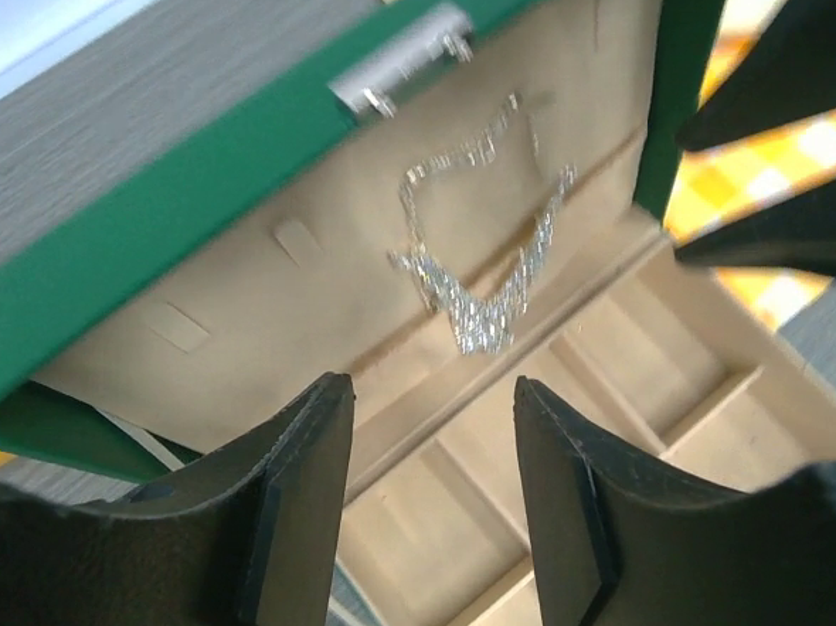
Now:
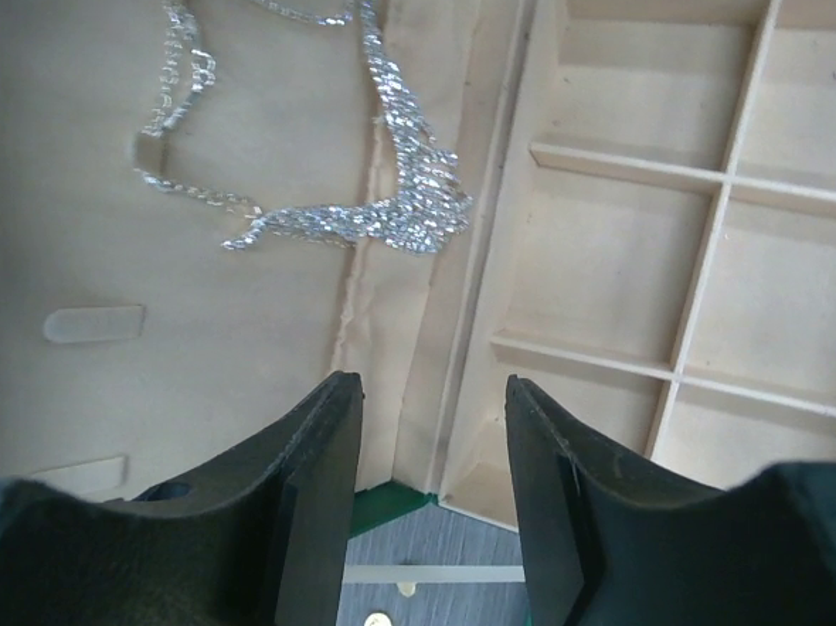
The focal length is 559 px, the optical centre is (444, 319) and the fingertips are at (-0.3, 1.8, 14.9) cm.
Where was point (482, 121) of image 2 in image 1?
[555, 298]
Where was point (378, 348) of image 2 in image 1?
[379, 385]
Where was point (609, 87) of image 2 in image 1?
[628, 335]
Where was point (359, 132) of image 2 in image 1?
[499, 247]
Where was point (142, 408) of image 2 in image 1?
[252, 313]
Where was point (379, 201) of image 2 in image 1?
[473, 297]
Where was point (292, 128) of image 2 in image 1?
[476, 214]
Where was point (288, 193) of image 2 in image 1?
[442, 251]
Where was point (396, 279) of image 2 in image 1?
[430, 351]
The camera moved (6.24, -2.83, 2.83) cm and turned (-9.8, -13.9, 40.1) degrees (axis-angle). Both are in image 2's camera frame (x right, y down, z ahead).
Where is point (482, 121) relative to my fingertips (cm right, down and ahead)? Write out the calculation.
Same point in image 1: (555, 298)
Lens distortion: small
Corrected for the turn = (555, 298) rotated by (9.8, 13.9, -40.1) degrees = (621, 79)
Parallax in x = 621 − 482 = 139 px
Pixels from centre = 621 − 444 = 177 px
Depth = (focal length × move right − pixels from centre × move ahead) ÷ parallax = (559 × 6.24 − 177 × 2.83) ÷ 139 = (3488.16 − 500.91) ÷ 139 = 2987.25 ÷ 139 = 21.5 cm
Right of the camera = (x − centre x) × depth ÷ focal length = (482 − 444) × 21.5 ÷ 559 = 1.5 cm
Down from the camera = (y − centre y) × depth ÷ focal length = (121 − 319) × 21.5 ÷ 559 = -7.6 cm
From the fingertips = (right, down, depth) − fingertips = (1.5, -7.6, 21.5) − (-0.3, 1.8, 14.9) = (1.8, -9.4, 6.6) cm
Between the fingers? no
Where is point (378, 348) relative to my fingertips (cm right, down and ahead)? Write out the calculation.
Same point in image 1: (379, 385)
Lens distortion: small
Corrected for the turn = (379, 385) rotated by (9.8, 13.9, -40.1) degrees = (530, 277)
Parallax in x = 530 − 378 = 152 px
Pixels from centre = 530 − 444 = 86 px
Depth = (focal length × move right − pixels from centre × move ahead) ÷ parallax = (559 × 6.24 − 86 × 2.83) ÷ 152 = (3488.16 − 243.38) ÷ 152 = 3244.78 ÷ 152 = 21.3 cm
Right of the camera = (x − centre x) × depth ÷ focal length = (378 − 444) × 21.3 ÷ 559 = -2.5 cm
Down from the camera = (y − centre y) × depth ÷ focal length = (348 − 319) × 21.3 ÷ 559 = 1.1 cm
From the fingertips = (right, down, depth) − fingertips = (-2.5, 1.1, 21.3) − (-0.3, 1.8, 14.9) = (-2.2, -0.7, 6.4) cm
Between the fingers? no
